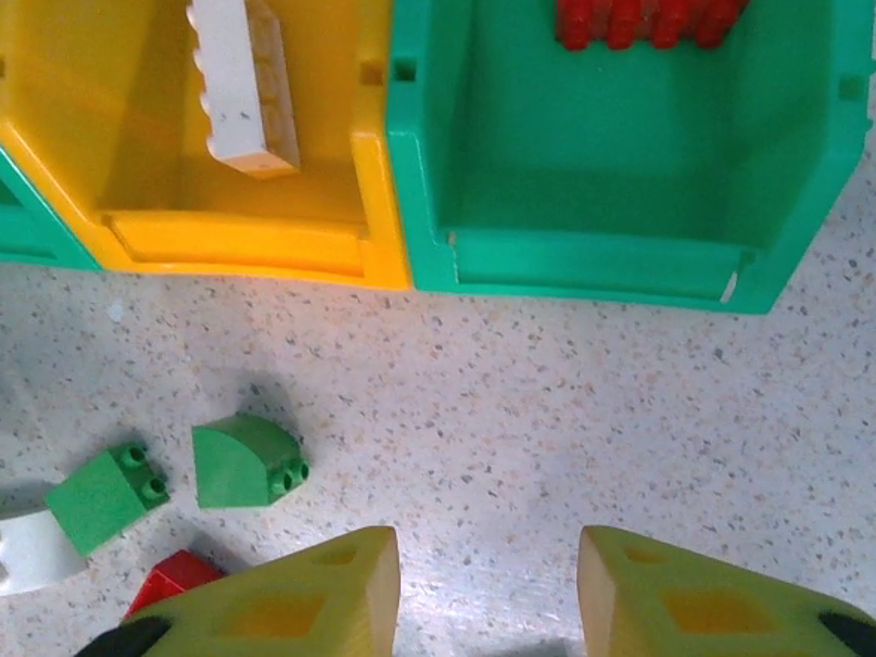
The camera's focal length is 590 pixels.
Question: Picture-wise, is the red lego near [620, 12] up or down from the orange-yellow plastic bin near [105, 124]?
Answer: up

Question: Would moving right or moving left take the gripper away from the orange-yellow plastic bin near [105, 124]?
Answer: right

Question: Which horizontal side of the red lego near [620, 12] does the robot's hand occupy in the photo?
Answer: left

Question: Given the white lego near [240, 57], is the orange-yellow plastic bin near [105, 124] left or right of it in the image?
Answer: left

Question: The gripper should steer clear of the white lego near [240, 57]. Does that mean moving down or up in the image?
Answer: down

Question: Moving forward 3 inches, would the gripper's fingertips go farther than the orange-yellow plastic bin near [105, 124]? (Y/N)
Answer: N

